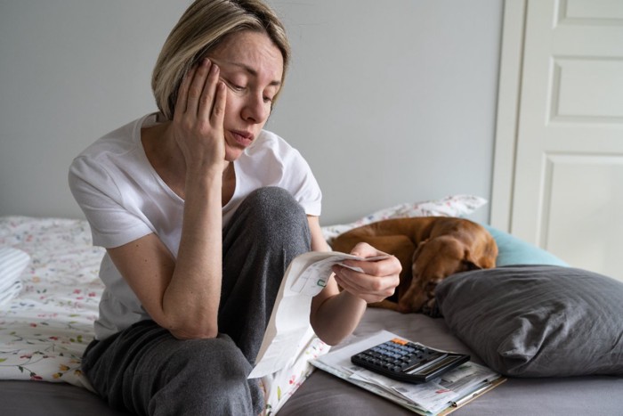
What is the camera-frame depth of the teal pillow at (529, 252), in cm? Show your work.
Opposite edges: (485, 228), (569, 265)
Real size across the view ≈ 32.4 cm
Size in the image = √((569 - 485)² + (265 - 228)²) = 92 px
Focal length ≈ 560 px
Depth = focal length × real size / size in the image = 560 × 32.4 / 92 = 197.2 cm
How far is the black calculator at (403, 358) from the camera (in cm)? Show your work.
Opposite edges: (350, 360), (470, 356)
Real size across the view ≈ 24.6 cm
Size in the image = √((470 - 350)² + (360 - 356)²) = 120 px
Depth = focal length × real size / size in the image = 560 × 24.6 / 120 = 114.8 cm
